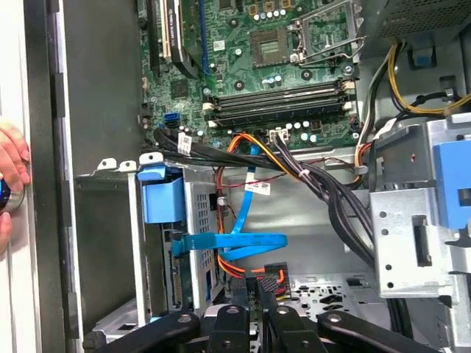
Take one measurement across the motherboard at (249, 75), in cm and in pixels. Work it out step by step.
Real size: about 24.5 cm
Endpoints: (143, 75), (355, 75)
Apparent size = 355 - 143 = 212 px
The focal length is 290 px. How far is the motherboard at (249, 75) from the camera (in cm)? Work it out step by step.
Depth = focal length * real size / apparent size = 290 * 24.5 / 212 = 33.5 cm
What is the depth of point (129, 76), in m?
0.329
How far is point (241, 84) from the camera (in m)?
0.330
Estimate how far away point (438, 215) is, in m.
0.159
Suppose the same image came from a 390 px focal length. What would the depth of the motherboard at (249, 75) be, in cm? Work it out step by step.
Depth = focal length * real size / apparent size = 390 * 24.5 / 212 = 45.1 cm
